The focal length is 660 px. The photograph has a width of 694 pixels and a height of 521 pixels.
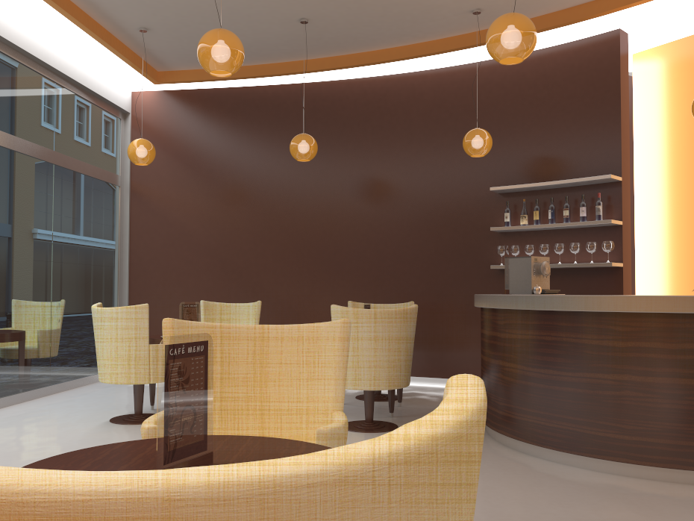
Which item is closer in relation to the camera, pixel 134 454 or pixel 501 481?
pixel 134 454

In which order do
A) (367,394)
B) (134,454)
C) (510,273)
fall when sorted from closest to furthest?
(134,454) → (367,394) → (510,273)

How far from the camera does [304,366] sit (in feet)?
8.58

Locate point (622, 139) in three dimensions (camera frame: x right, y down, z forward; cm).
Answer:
(279, -122, 676)

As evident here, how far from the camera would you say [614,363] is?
4.06 metres

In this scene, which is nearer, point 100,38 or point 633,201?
point 100,38

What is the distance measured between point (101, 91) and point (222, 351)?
6455 mm

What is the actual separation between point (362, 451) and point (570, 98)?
723 centimetres

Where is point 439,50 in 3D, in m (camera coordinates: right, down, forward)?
(1.06, -2.39, 7.58)

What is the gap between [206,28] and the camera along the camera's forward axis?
727 cm

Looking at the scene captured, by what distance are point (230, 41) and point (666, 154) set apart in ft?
16.9

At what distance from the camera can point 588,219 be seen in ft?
22.8

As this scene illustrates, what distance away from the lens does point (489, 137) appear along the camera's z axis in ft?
21.9

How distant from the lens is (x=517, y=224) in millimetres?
7437

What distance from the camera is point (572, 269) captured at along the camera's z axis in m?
7.04

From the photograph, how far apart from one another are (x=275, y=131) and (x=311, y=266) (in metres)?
1.82

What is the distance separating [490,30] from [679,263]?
14.1 ft

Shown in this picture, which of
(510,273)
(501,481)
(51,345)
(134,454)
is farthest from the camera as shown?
(51,345)

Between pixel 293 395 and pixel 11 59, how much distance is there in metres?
5.52

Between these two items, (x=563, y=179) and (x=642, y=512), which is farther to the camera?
(x=563, y=179)

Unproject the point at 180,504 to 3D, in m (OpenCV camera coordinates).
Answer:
(-0.12, 0.18, 0.48)

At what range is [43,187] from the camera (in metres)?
6.98

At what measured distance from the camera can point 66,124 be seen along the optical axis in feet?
24.4
